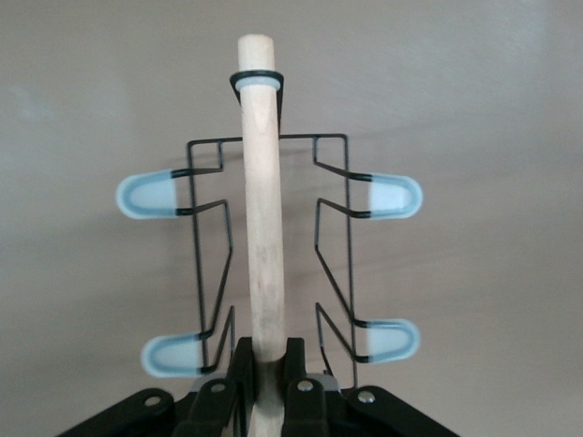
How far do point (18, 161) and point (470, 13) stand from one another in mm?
476

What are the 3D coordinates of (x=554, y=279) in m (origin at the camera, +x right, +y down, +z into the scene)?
(0.307, 0.071, 0.418)

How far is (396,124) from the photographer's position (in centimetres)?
37.7

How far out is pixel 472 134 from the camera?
383 mm

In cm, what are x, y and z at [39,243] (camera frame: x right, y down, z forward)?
(-26.2, 2.6, 37.7)

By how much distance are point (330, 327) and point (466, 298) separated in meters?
0.161

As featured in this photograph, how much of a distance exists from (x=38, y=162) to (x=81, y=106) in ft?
0.235

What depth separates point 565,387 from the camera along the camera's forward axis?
0.445m

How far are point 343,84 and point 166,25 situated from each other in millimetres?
180

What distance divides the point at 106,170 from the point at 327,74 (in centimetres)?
24.4

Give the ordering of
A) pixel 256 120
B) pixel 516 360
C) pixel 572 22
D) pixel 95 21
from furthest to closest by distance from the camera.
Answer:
pixel 516 360, pixel 572 22, pixel 95 21, pixel 256 120

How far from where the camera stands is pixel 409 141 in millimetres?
380

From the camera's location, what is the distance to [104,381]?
40.8 centimetres

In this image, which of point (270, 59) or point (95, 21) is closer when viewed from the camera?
point (270, 59)

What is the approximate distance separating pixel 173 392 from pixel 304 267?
0.210 m

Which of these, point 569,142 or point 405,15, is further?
point 569,142

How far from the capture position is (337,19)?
35.5 cm

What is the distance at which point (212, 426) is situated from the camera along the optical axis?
0.299 ft

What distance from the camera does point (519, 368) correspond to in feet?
1.433

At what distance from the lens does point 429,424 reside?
3.76 inches

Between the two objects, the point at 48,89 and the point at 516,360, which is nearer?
the point at 48,89

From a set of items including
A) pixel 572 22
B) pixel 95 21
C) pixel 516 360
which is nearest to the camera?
pixel 95 21

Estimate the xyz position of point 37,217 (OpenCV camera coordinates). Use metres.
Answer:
(-0.260, -0.001, 0.372)
